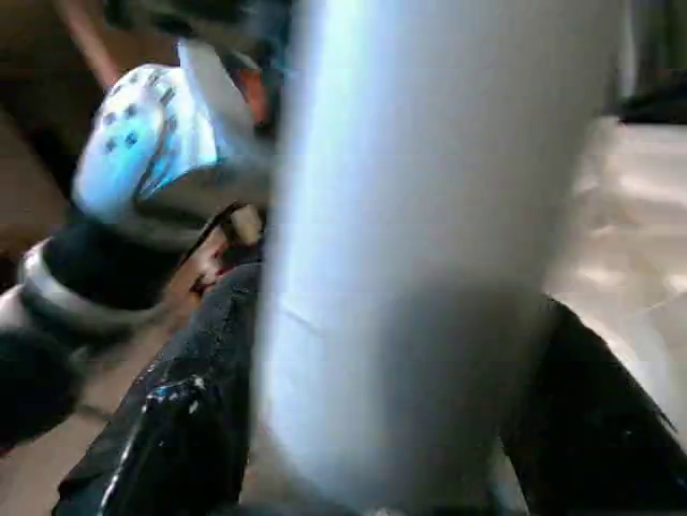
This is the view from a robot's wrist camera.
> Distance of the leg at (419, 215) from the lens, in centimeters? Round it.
5 cm
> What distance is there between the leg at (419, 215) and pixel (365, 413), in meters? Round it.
0.03 m
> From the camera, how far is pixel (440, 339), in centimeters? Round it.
6 cm
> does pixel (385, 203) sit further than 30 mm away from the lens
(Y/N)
Y
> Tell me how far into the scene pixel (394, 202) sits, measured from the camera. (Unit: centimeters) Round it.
5 cm
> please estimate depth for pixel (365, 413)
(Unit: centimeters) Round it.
6 cm
